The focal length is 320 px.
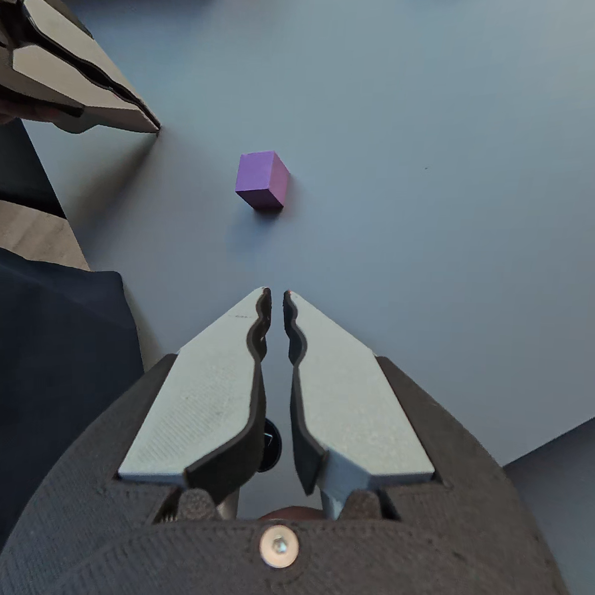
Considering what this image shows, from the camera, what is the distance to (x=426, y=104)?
20.7cm

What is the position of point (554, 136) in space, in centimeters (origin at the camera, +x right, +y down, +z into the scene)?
(12.8, -7.9, 18.0)

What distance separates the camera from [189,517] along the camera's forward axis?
0.170 feet

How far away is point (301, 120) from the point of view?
0.238 metres

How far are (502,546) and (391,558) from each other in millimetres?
21

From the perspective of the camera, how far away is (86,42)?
0.240m

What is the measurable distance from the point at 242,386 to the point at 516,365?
0.476ft

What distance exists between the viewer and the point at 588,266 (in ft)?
0.531

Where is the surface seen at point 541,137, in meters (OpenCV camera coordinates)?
(0.123, -0.079, 0.181)

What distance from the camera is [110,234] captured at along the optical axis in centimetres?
28.9

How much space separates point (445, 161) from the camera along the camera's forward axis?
19.6cm

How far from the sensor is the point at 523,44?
0.639 ft

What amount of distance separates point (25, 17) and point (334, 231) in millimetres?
242

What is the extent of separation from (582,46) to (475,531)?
23.7 cm

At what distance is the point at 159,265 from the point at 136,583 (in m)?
0.247

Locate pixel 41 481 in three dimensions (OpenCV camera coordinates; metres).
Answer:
(-0.136, 0.098, 0.152)

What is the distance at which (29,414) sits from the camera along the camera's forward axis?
16.1 cm
